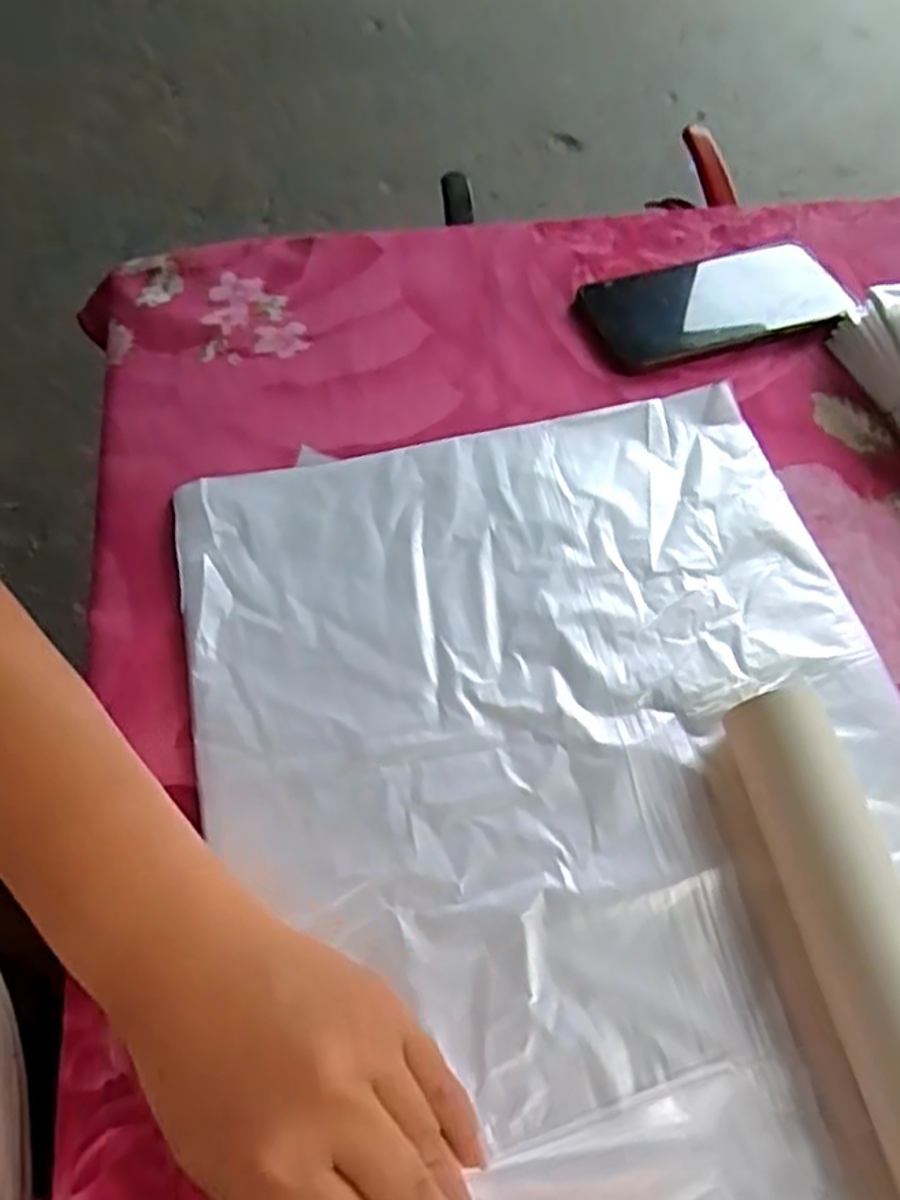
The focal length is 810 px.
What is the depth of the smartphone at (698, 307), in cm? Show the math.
Opposite edges: (591, 332), (837, 281)
Real span parallel to the image plane: about 15.5 cm
Span in pixels = sqrt((837 - 591)^2 + (332 - 281)^2) = 251 px
Distance from the camera = focal length * real span / span in pixels = 810 * 15.5 / 251 = 50.0 cm
